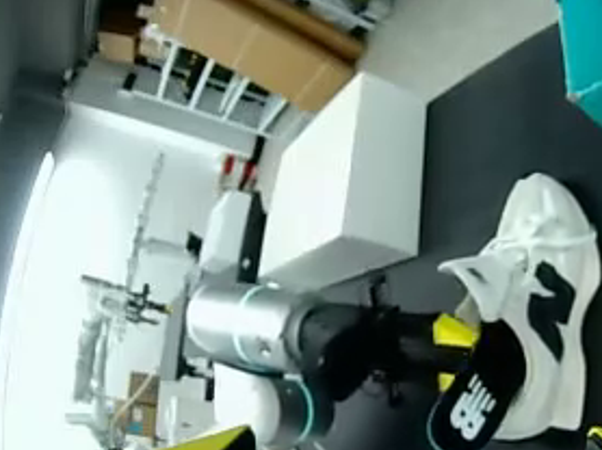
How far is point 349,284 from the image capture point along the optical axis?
0.897 metres

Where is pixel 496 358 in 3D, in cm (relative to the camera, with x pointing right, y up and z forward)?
(16.5, -11.4, 35.3)

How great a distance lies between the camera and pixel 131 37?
14.359ft

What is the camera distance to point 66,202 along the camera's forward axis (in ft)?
14.775

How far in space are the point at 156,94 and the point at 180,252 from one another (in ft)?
6.487

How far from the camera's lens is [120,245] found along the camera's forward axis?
4.597m

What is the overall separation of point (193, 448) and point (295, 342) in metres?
0.396

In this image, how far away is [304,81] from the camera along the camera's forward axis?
3674 millimetres

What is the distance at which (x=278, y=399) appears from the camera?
0.514 meters

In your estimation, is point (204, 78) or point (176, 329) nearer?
point (176, 329)

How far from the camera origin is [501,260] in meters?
0.399

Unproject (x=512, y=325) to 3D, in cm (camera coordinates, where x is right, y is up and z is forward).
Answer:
(18.3, -8.8, 36.3)

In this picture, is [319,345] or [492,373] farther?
[319,345]

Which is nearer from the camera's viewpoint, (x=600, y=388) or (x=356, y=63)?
(x=600, y=388)

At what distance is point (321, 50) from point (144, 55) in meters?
2.348

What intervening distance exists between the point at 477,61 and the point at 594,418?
6.517ft

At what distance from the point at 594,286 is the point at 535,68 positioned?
13.73 inches

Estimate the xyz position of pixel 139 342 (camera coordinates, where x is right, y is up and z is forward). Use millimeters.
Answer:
(-1608, -1070, 4160)

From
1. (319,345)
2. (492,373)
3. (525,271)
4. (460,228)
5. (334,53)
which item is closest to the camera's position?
(492,373)

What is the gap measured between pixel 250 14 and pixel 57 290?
10.392ft

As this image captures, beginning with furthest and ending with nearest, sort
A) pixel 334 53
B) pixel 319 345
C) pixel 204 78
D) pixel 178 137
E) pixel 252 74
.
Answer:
pixel 178 137 > pixel 204 78 > pixel 252 74 > pixel 334 53 > pixel 319 345

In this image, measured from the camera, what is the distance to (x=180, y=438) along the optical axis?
3.482 meters

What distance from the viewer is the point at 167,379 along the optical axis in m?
3.124
